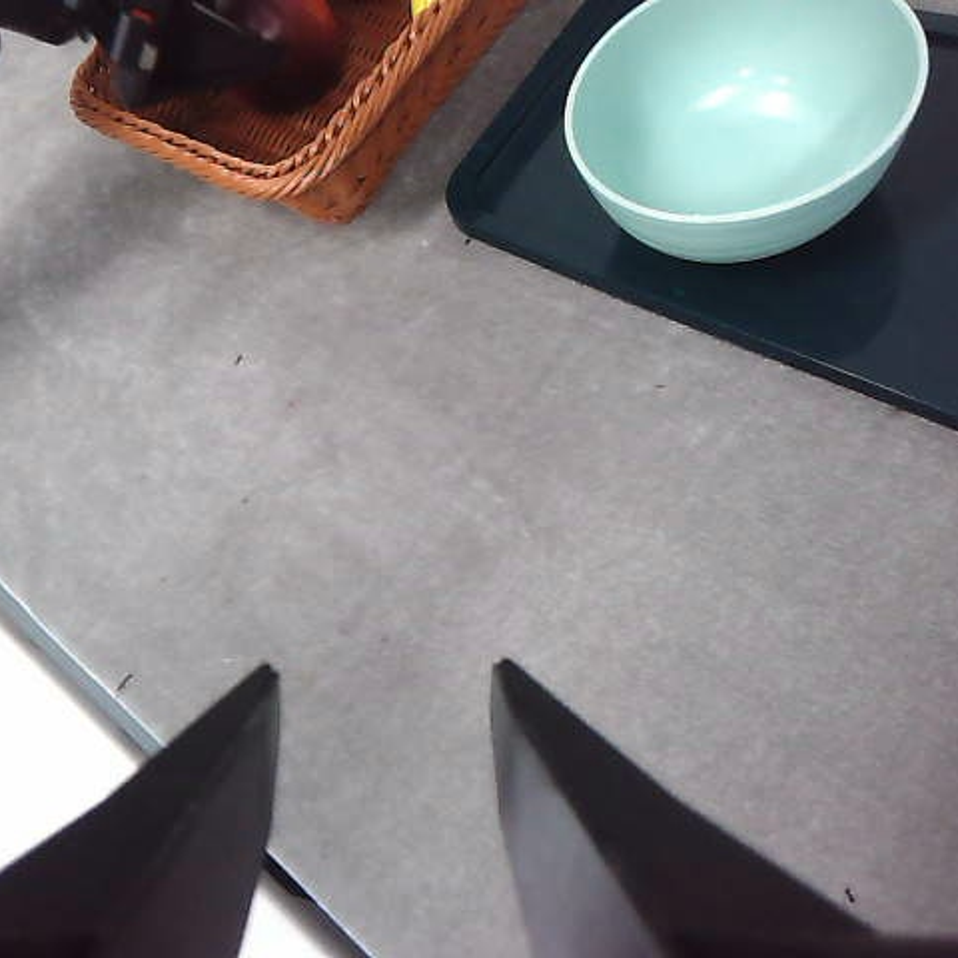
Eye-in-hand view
### Which way, left or right, should you tell someone standing behind the camera and facing the same way to turn so the wicker basket at [322, 158] is straight ahead?
left

### If an object sitting exactly at the photo's centre swapped places with the bowl at [731, 124], which way would the bowl at [731, 124] move, right or left?
left

### If you pull the wicker basket at [322, 158] toward the centre of the photo, on which side of it are you, left or right?
right

